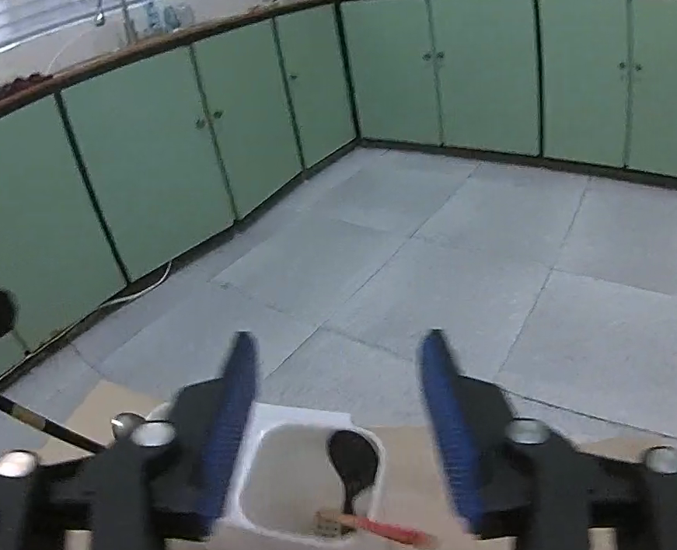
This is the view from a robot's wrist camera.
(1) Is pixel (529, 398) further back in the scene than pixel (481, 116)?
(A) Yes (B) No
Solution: (B) No
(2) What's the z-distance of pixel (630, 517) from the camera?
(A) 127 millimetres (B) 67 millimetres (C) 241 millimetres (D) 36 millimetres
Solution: (B) 67 millimetres
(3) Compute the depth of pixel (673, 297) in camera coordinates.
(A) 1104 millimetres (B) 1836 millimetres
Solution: (A) 1104 millimetres
